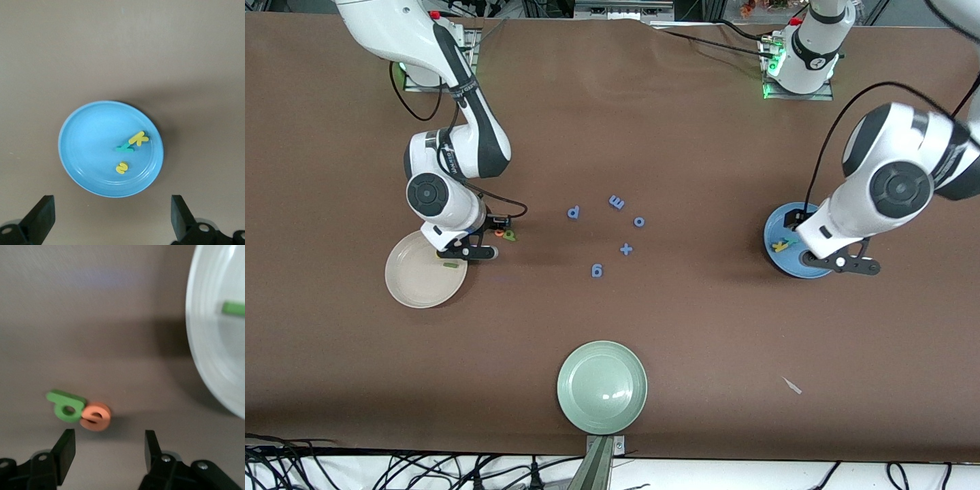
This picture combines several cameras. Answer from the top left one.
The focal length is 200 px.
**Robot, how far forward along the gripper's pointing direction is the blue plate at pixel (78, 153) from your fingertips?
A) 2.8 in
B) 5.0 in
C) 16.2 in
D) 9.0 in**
D

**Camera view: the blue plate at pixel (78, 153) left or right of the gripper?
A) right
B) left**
B

